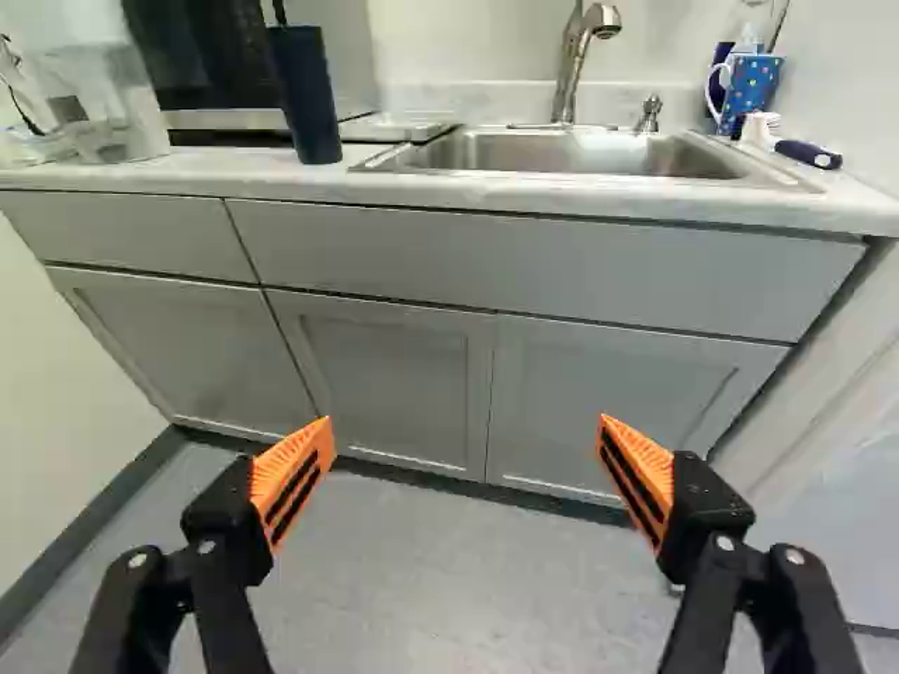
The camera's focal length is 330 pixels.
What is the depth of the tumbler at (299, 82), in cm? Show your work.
True span ≈ 7.0 cm
Endpoints: (280, 86), (329, 77)
Apparent span = √((329 − 280)² + (86 − 77)²) = 50 px
Distance = focal length × true span / apparent span = 330 × 7.0 / 50 = 46.2 cm
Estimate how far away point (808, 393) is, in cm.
48.4
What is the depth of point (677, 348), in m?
0.534
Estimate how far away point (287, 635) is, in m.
0.729
